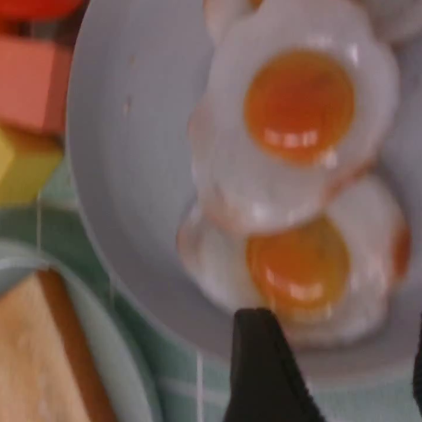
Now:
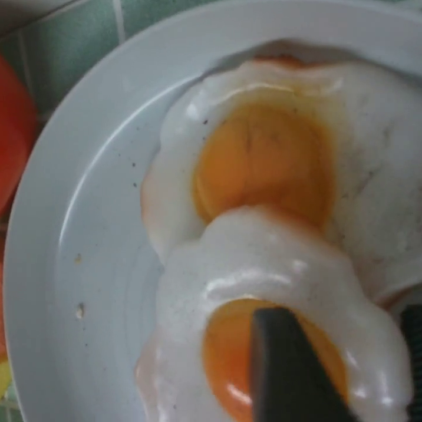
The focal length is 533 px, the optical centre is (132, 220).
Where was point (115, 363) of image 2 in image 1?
[158, 142]
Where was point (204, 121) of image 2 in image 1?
out of view
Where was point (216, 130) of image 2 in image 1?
out of view
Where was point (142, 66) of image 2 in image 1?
out of view
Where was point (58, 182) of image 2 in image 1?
out of view
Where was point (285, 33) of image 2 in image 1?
out of view
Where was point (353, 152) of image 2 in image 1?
out of view
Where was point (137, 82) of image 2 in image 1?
out of view
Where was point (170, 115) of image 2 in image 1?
out of view
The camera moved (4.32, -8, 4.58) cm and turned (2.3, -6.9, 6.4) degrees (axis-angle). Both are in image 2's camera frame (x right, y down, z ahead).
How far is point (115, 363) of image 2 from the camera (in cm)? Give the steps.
Same point in image 1: (158, 142)
Lens distortion: small
Corrected for the turn = (158, 142) rotated by (-2.3, 6.9, -6.4) degrees = (215, 157)
Disparity in y = 157 - 363 = -206 px
Pixels from centre = 157 - 220 = -63 px
Depth = (focal length · move down - pixels from centre · move ahead) / disparity = (533 · (-8) - (-63) · 4.58) / (-206) = (-4264 - (-288.54)) / (-206) = -3975.46 / (-206) = 19.3 cm
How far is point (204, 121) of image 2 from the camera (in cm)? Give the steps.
Same point in image 1: out of view, so can't triangulate
Depth by eye ≈ 14.7 cm
